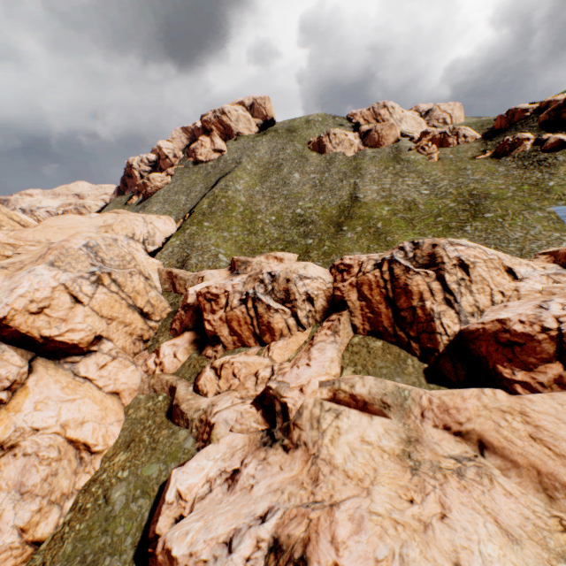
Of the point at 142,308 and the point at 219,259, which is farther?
the point at 219,259

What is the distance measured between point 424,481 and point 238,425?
14537 mm

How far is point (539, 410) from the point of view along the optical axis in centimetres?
1741

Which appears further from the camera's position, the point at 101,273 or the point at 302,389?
the point at 101,273

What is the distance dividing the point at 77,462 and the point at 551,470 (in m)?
34.9

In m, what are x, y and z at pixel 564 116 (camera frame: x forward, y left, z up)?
(51.12, -50.89, 30.12)

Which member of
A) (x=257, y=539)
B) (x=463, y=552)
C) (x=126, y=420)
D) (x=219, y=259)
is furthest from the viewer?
(x=219, y=259)

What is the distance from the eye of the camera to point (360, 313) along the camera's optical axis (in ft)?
99.9

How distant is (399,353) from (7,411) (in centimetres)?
3653

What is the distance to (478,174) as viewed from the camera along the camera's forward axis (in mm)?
52625

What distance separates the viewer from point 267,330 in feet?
107

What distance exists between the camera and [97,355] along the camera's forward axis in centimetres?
3247

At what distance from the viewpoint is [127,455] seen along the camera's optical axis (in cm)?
2584

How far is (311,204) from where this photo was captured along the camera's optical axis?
61688mm

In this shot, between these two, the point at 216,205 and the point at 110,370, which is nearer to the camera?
the point at 110,370

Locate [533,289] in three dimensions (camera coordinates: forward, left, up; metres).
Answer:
(25.81, -22.87, -0.60)

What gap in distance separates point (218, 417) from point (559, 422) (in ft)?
76.6

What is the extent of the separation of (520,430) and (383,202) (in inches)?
1714

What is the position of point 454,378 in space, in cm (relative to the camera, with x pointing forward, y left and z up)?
(2280, -1378, -773)

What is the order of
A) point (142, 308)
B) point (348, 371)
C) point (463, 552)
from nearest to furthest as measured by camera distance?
point (463, 552) → point (348, 371) → point (142, 308)

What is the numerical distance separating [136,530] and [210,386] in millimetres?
11692

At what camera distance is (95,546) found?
20.0 m

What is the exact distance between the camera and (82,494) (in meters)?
23.8
